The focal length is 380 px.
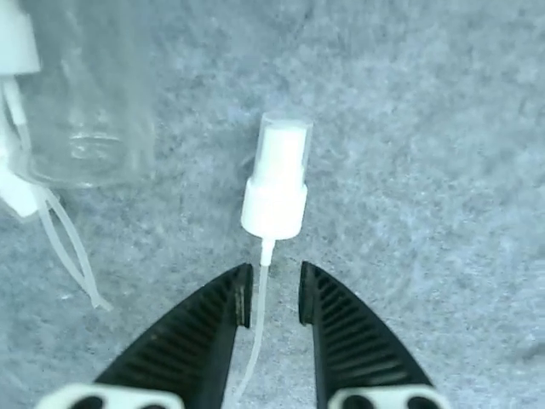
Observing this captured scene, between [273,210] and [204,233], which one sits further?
[204,233]

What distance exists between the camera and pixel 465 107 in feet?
0.427

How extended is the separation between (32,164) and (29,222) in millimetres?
37

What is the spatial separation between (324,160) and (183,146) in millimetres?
53

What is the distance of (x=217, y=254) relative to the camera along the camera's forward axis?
16.7 centimetres

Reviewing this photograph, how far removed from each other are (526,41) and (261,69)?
0.084 meters

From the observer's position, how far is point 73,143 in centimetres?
14.6

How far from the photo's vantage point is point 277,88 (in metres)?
0.131

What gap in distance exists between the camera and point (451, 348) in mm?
184

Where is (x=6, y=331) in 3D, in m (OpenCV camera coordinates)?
(-0.146, 0.067, 0.203)

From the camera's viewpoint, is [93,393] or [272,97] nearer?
[93,393]

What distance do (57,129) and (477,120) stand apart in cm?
15.1

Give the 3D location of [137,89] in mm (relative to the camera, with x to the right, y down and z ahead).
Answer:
(-50, -40, 134)

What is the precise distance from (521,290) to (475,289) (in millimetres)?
19

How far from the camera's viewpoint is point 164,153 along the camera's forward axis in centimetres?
14.6

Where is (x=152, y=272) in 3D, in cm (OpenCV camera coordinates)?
(-5.9, 3.1, 17.5)

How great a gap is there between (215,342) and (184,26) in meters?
0.097

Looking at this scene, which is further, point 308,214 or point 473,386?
point 473,386

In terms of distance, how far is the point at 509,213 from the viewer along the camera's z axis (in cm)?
14.8

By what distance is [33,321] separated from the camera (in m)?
0.198

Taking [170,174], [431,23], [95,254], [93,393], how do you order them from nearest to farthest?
[93,393]
[431,23]
[170,174]
[95,254]

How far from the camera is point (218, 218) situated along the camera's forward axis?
6.23 inches

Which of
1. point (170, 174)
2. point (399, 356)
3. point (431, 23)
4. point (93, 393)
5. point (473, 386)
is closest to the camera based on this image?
point (93, 393)
